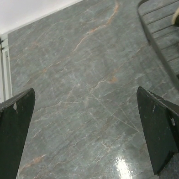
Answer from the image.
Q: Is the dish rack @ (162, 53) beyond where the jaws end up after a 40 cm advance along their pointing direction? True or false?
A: false
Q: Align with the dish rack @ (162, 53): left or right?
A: right
